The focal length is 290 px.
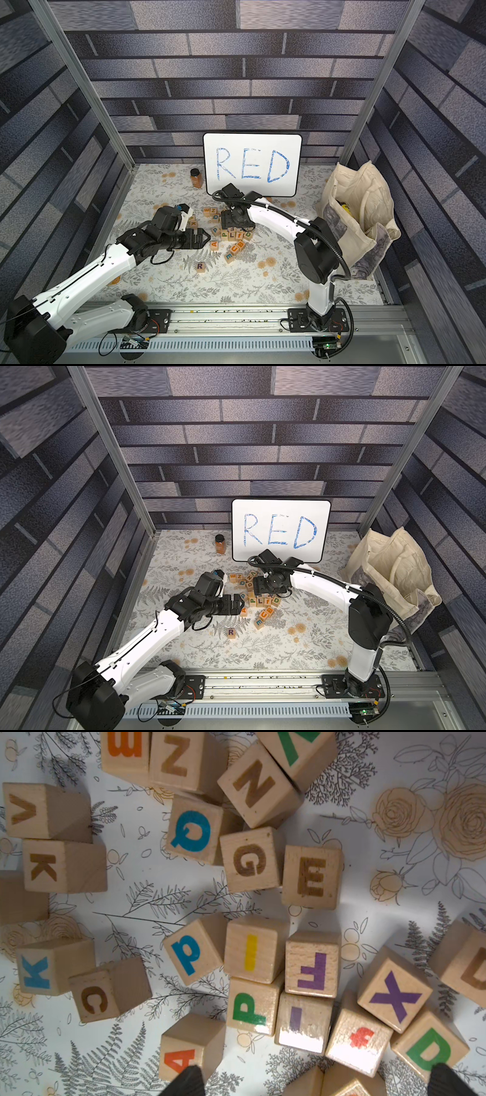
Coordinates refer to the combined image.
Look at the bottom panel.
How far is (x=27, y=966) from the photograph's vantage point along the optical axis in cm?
22.2

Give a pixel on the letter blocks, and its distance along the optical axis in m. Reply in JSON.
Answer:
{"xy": [253, 947], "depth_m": 0.161}

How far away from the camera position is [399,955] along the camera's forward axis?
0.153m

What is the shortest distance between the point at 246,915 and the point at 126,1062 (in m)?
0.149

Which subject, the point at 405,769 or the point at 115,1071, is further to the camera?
the point at 115,1071

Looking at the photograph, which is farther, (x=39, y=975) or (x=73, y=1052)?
(x=73, y=1052)

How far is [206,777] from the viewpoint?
0.168 metres

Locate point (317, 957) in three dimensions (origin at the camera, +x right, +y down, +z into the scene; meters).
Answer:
(0.041, 0.022, 0.149)

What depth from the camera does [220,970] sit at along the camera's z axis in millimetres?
205

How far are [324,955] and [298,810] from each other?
8.3cm

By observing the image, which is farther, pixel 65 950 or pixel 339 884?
pixel 65 950

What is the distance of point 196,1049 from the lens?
18.4 centimetres

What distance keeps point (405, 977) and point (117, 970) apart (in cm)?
17.6

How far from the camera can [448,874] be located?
14.2 centimetres

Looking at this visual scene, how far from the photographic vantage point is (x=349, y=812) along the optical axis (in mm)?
160

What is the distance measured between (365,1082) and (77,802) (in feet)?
0.797

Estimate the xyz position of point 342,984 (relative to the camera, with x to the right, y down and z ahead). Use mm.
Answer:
(64, 42, 172)

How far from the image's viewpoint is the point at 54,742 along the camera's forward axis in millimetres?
231
